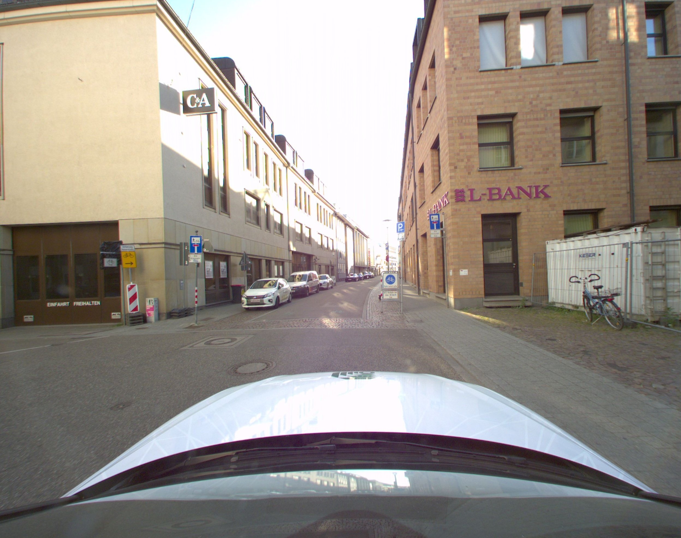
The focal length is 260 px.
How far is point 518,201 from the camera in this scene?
9.74m

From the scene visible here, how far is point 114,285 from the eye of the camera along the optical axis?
1018 centimetres

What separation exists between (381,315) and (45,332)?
1192 centimetres

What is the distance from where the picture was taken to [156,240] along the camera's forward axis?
35.0 feet

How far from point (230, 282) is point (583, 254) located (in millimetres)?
15762

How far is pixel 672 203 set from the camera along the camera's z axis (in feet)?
30.4

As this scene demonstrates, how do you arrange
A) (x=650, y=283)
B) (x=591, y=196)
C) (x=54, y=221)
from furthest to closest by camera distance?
(x=54, y=221) → (x=591, y=196) → (x=650, y=283)

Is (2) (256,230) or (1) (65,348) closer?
(1) (65,348)

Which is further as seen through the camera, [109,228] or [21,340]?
[109,228]

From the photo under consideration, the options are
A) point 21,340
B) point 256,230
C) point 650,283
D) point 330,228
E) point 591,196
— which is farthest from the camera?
point 330,228

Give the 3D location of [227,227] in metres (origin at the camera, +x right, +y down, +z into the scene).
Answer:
(-6.36, -2.34, 15.28)

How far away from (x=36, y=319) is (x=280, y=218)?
16069 mm

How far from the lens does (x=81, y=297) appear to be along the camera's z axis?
37.1ft

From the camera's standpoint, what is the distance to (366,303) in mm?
13083

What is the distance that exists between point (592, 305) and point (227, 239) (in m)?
15.6

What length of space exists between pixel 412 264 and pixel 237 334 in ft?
65.1

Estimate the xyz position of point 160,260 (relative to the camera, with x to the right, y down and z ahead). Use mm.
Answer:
(-7057, -332, 10682)

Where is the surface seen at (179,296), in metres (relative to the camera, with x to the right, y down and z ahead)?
(-6.78, 1.15, 11.39)

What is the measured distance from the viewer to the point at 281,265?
2407 centimetres

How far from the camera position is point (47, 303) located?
1146cm

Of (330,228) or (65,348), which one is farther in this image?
(330,228)

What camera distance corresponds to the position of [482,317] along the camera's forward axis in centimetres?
792

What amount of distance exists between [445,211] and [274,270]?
592 inches
